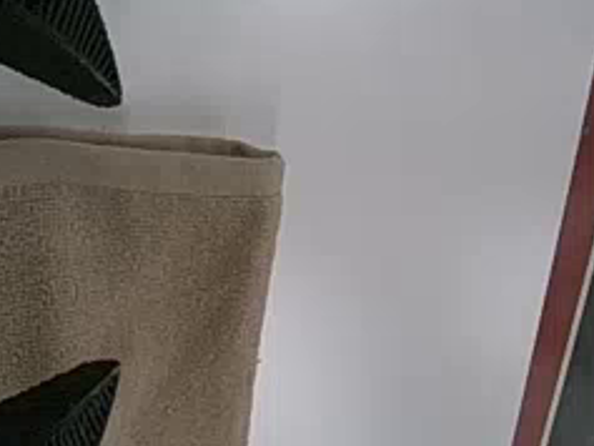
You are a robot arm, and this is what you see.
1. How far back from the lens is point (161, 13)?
22.0 cm
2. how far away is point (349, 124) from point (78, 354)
17.6 cm
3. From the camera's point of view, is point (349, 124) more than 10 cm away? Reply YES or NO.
YES
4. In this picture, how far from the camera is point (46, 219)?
21.4 cm
